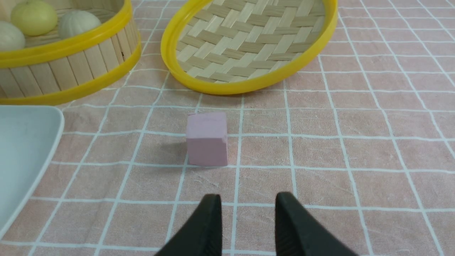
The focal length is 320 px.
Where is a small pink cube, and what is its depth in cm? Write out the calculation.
Location: (207, 123)
Edge pixels: (206, 113), (207, 166)
Size in pixels = sqrt((207 - 206)^2 + (166 - 113)^2) = 53 px
Actual size ≈ 4.7 cm
Distance from the camera = focal length * actual size / size in pixels = 320 * 4.7 / 53 = 28.4 cm
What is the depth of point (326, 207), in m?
0.252
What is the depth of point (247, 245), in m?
0.231
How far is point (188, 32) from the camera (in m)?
0.455
